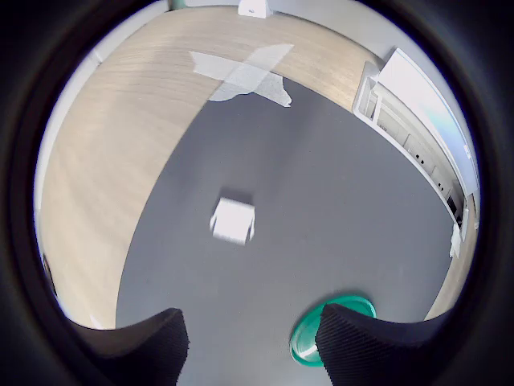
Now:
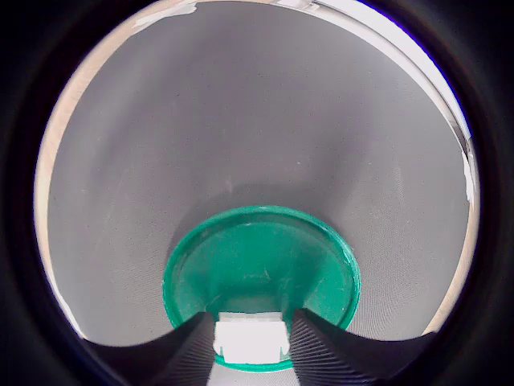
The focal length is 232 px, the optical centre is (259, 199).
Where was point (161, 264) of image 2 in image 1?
[288, 327]
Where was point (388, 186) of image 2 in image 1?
[393, 278]
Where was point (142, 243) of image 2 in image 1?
[277, 319]
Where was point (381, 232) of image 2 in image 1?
[385, 298]
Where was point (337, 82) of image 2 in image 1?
[385, 224]
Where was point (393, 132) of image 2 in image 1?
[404, 248]
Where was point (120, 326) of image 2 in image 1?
[233, 363]
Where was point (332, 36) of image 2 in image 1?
[390, 171]
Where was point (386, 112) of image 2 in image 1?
[404, 236]
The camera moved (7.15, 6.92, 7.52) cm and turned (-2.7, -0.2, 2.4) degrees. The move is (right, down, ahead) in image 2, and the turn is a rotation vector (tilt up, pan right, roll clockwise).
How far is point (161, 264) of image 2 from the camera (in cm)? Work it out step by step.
Same point in image 1: (288, 327)
Lens distortion: too large to triangulate
Depth by eye ≈ 8.7 cm
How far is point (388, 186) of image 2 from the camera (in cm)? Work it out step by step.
Same point in image 1: (393, 278)
Lens distortion: too large to triangulate
Depth by eye ≈ 9.1 cm
